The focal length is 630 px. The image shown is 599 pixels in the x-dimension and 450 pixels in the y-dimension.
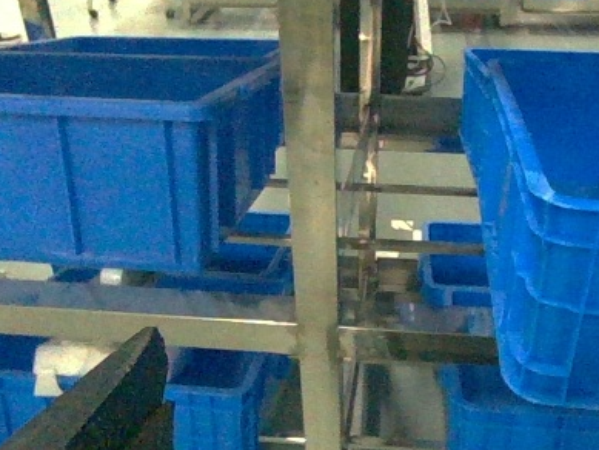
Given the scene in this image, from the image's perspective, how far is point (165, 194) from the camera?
0.602m

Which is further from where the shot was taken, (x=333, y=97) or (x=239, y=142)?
(x=239, y=142)

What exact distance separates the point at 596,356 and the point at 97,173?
45.8 cm

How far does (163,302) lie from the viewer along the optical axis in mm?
610

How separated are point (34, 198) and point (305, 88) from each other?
325 millimetres

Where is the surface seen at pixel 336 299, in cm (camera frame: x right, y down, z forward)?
(3.3, 6.5, 54.8)

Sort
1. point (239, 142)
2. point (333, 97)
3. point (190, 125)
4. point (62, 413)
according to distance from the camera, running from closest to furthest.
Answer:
point (62, 413)
point (333, 97)
point (190, 125)
point (239, 142)

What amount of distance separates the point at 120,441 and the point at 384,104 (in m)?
1.210

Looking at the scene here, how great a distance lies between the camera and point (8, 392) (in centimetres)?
90.7

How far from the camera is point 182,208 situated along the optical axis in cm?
61.1

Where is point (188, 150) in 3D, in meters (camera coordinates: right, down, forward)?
(-0.100, -0.069, 0.583)

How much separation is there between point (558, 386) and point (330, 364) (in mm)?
223

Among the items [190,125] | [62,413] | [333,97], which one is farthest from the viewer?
[190,125]

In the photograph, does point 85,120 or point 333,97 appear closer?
point 333,97

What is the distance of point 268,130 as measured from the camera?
0.846m

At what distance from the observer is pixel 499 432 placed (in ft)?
2.630

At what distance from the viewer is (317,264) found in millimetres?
528

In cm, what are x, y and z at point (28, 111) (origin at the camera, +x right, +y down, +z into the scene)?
(-24.1, -10.2, 58.5)

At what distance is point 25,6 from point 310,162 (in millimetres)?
981

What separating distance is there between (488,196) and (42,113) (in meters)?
0.431

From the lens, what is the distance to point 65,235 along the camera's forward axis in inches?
25.23

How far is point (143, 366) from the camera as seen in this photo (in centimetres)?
9.5

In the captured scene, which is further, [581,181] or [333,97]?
[581,181]
